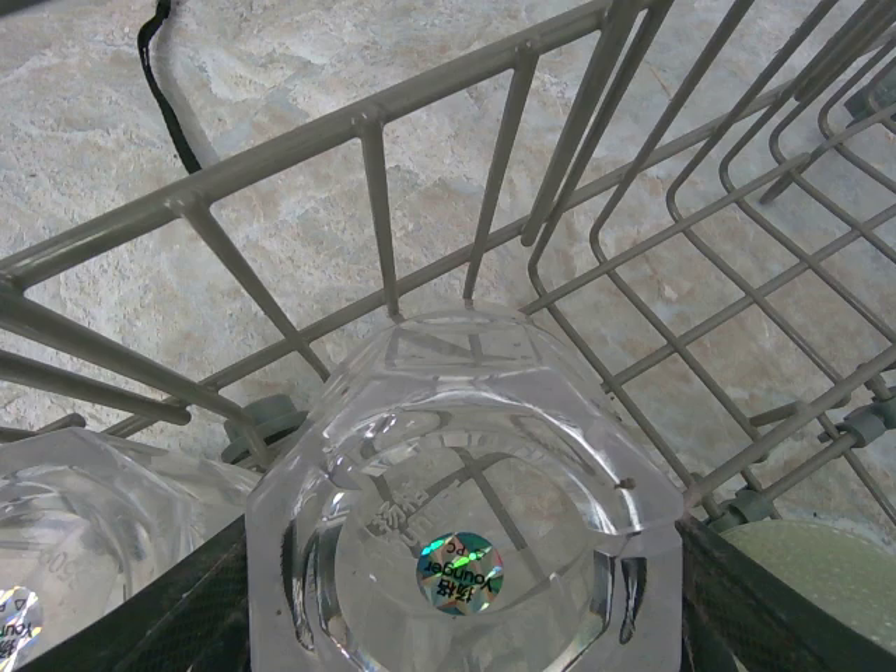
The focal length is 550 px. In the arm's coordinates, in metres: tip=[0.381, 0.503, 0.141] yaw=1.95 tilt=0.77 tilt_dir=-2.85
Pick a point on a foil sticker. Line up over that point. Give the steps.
Foil sticker: at (458, 566)
Spot straight below the gripper: (465, 536)
Gap right in the image ≈ -0.002 m
Gap up in the image ≈ -0.003 m
Image right, in the arm's axes = (cos(yaw), sin(yaw)) = (cos(1.95), sin(1.95)) = (-0.370, 0.929)
Image up, in the arm's axes = (-sin(yaw), cos(yaw)) = (-0.929, -0.370)
Move = gap right * image right + gap up * image up = -0.002 * (-0.370, 0.929) + (-0.003) * (-0.929, -0.370) = (0.004, -0.001) m
New position = tip + move = (0.381, 0.503) + (0.004, -0.001) = (0.385, 0.502) m
Length of the move = sqrt(0.004^2 + (-0.001)^2) = 0.004 m
Lined up to begin with (within 0.02 m)? 0.004 < 0.02, so yes
